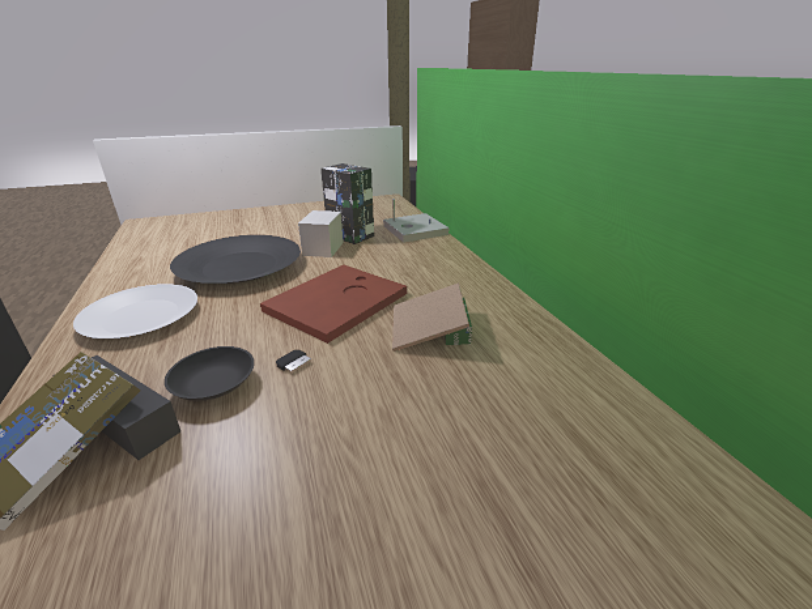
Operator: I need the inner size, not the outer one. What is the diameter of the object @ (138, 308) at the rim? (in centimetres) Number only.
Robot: 14.6
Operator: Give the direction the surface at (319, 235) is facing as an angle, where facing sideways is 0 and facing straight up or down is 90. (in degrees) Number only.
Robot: 0
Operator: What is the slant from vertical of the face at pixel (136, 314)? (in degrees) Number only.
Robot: 90
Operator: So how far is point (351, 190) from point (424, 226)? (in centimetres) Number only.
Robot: 17.8
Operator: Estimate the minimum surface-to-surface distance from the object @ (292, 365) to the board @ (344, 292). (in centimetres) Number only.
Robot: 3.5
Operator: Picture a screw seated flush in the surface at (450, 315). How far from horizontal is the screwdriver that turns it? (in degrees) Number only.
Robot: 69
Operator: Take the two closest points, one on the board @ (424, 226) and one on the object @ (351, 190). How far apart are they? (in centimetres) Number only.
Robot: 4.1
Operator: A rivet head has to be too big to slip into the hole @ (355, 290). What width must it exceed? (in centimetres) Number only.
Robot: 3.7
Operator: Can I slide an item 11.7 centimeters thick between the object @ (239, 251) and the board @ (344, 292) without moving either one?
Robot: No.
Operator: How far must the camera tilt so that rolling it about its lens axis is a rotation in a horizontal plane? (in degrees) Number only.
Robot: 61
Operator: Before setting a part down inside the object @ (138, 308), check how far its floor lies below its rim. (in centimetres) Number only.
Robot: 1.2
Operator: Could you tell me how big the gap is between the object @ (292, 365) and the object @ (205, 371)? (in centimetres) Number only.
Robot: 2.7
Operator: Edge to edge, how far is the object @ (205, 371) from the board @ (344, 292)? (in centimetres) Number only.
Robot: 8.6
